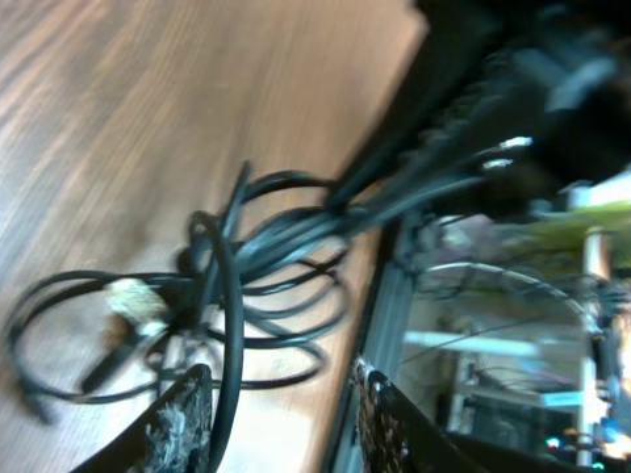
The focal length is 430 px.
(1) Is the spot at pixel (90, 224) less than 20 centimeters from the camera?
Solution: no
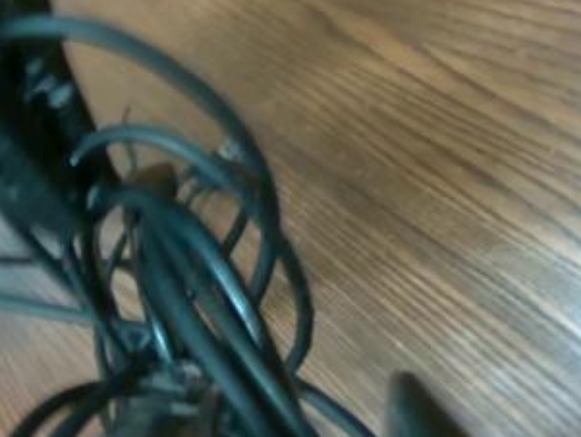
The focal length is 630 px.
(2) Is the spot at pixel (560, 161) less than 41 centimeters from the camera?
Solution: yes
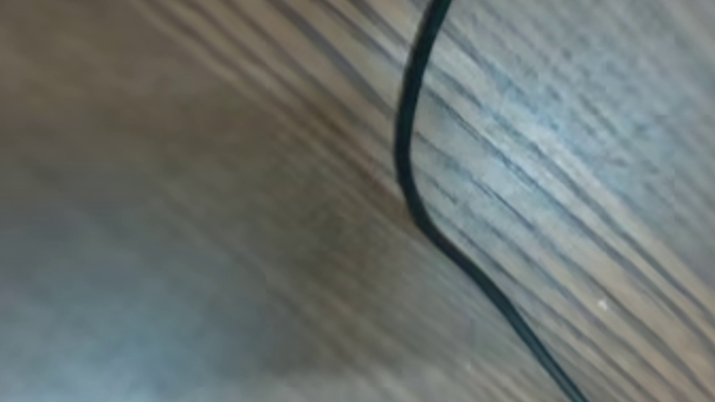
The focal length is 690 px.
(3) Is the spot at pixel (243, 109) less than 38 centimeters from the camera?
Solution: yes
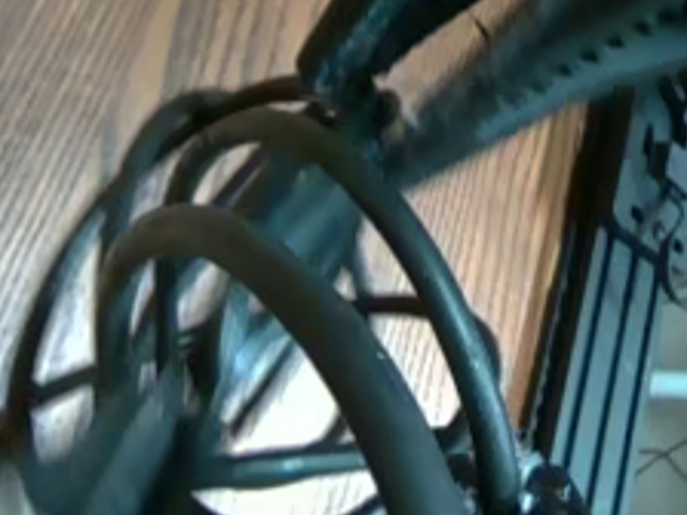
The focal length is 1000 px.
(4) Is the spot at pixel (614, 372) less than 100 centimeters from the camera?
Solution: yes
